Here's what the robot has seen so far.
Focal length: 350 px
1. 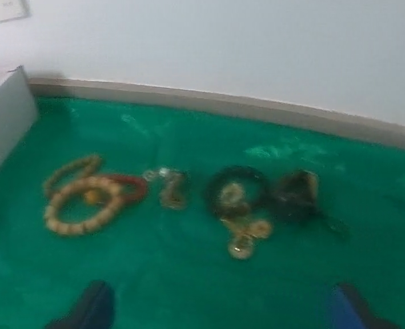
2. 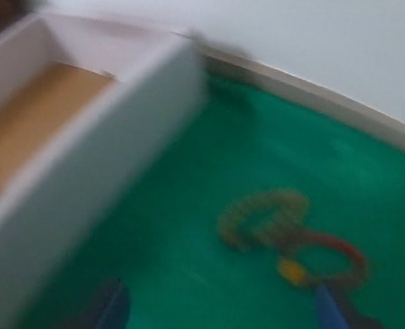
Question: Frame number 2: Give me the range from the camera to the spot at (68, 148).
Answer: 268 mm

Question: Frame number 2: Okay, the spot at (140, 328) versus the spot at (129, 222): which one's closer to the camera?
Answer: The spot at (140, 328)

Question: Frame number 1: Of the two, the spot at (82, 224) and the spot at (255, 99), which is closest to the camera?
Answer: The spot at (82, 224)

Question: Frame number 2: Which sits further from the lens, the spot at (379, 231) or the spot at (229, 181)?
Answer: The spot at (229, 181)

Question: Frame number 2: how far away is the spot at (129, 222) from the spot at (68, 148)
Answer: 99 mm

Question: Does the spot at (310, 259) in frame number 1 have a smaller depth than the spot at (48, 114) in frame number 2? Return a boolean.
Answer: True

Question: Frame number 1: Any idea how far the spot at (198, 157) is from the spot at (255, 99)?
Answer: 105 mm

